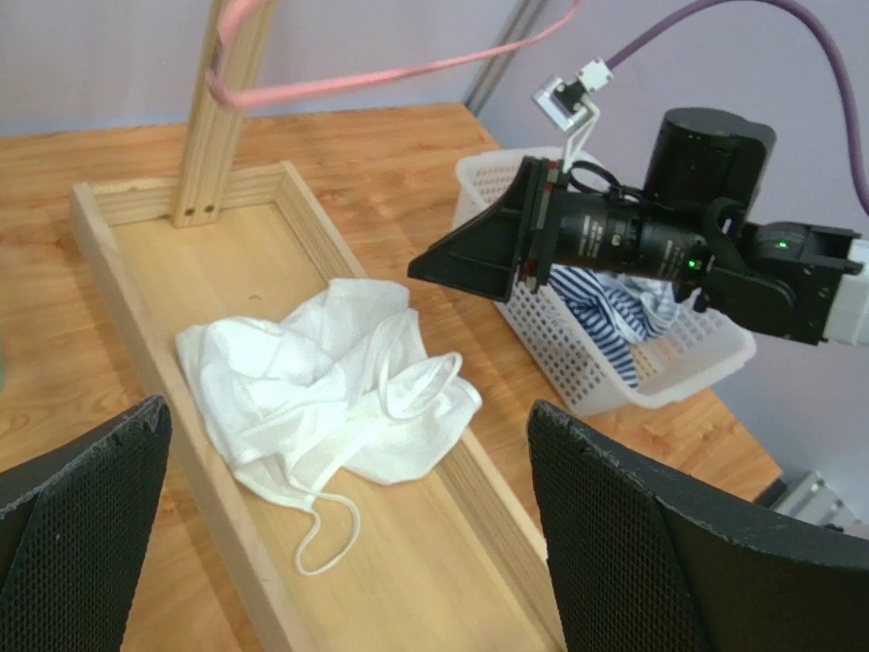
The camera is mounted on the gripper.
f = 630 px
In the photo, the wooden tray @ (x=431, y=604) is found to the right of the gripper.
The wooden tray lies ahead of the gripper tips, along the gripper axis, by 8 centimetres.
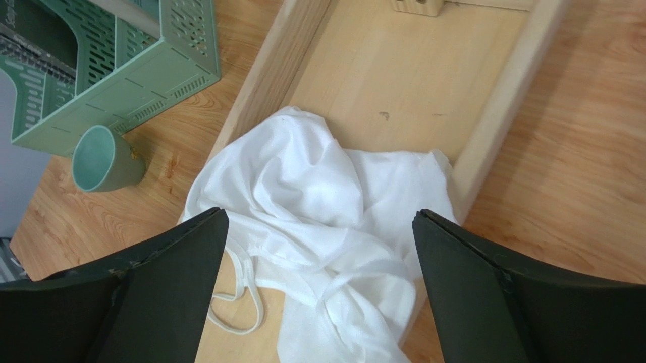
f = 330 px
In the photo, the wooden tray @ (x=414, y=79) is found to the right of the gripper.
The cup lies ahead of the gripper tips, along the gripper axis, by 24 centimetres.
